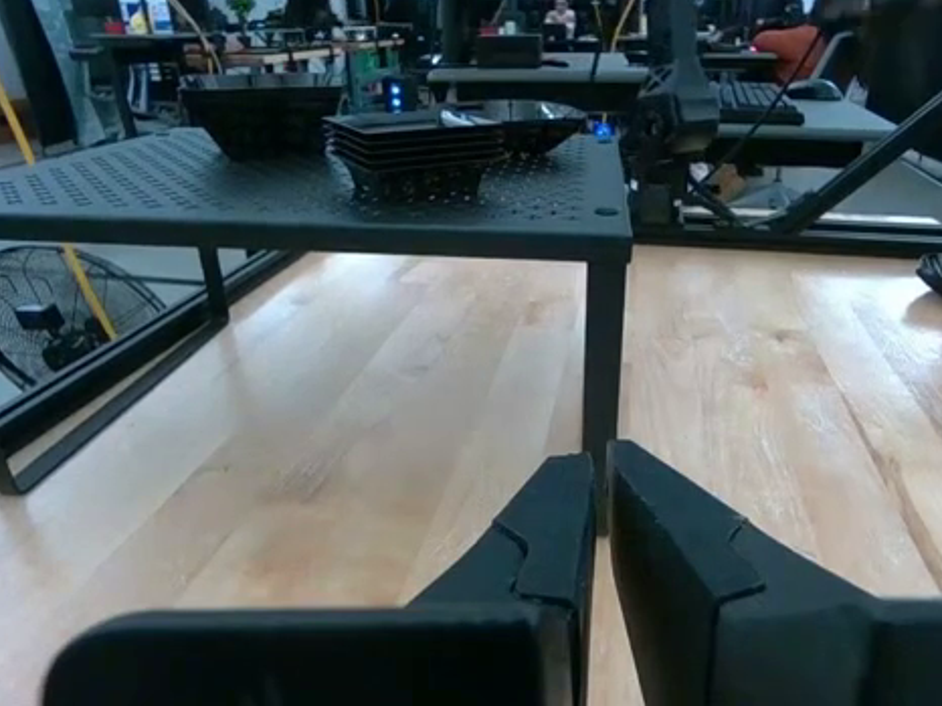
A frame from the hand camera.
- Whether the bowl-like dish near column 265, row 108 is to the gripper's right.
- Nope.
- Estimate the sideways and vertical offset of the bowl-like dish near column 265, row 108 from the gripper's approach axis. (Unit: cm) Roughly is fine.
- Left 16cm; up 6cm.
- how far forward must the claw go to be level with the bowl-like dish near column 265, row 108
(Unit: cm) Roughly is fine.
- 29cm.
